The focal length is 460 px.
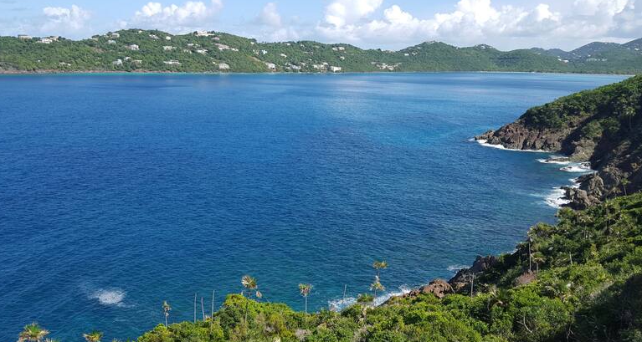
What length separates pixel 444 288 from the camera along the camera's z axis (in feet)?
181

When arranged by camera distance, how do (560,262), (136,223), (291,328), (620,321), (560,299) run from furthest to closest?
(136,223) → (560,262) → (291,328) → (560,299) → (620,321)

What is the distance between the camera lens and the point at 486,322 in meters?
36.7

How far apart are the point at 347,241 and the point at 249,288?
22.6m

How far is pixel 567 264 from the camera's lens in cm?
5322

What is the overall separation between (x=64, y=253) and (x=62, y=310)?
14.2 meters

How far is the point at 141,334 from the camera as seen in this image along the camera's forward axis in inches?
1923

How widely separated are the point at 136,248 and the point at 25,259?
1346 cm

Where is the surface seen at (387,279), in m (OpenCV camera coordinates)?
(8.84, 14.35, 60.83)

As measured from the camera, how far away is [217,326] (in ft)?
137

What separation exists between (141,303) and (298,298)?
18244 mm

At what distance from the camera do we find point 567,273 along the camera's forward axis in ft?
150

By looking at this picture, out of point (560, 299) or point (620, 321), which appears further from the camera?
point (560, 299)

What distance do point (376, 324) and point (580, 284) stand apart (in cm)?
1846

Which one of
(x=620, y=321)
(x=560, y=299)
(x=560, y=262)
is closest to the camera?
(x=620, y=321)

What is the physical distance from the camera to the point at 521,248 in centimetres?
6041

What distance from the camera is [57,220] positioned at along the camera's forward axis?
243ft

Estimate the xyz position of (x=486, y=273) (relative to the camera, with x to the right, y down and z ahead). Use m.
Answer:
(20.71, 12.76, 57.42)

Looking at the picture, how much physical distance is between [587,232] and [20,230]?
80027mm

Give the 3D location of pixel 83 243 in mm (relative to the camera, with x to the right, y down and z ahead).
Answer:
(-34119, 10465, 66954)

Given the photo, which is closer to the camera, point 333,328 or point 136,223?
point 333,328

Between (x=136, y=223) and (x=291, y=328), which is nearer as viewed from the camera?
(x=291, y=328)

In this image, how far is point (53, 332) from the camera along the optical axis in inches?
1900
